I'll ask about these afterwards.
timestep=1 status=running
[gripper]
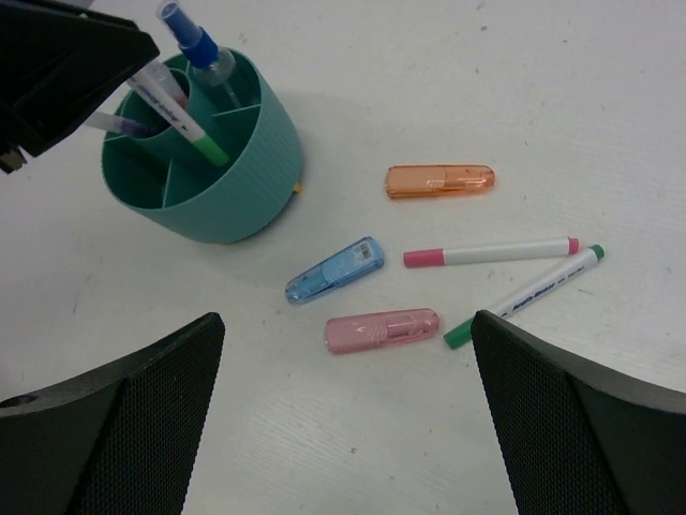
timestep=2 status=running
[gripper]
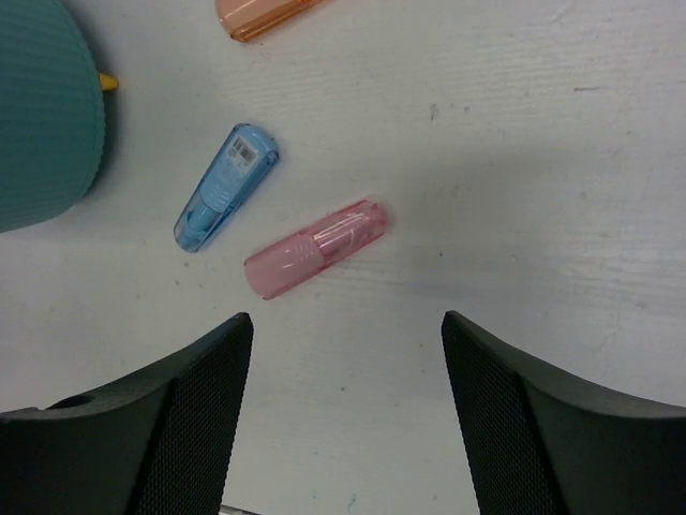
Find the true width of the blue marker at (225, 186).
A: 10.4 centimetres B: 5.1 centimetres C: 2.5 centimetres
C
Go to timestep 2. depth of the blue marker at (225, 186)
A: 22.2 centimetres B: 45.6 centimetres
A
